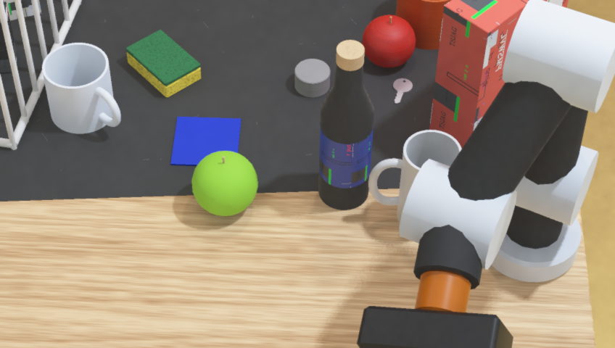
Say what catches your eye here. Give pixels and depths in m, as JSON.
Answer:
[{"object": "key", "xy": [402, 88], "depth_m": 1.676}, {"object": "tile", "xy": [203, 138], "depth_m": 1.615}]

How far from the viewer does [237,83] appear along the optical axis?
168.3 centimetres

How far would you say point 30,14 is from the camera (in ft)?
5.777

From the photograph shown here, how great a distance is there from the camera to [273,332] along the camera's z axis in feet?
4.689

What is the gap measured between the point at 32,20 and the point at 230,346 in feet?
1.949

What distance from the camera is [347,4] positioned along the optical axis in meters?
1.787

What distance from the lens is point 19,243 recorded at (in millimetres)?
1507

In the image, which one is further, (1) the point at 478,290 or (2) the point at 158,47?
(2) the point at 158,47

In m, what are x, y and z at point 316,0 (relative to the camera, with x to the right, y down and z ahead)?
(0.012, -0.238, 1.792)

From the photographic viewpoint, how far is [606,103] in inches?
99.19

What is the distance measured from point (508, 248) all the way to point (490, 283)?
4.5cm

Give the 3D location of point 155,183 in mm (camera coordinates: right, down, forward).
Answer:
(-182, 11, 1570)

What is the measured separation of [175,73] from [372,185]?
1.061ft

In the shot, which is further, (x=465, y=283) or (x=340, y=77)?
(x=340, y=77)

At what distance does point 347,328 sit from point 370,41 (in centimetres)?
41.4

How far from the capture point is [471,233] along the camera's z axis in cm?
127.7

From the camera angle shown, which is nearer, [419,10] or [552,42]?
[552,42]

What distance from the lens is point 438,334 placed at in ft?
4.065
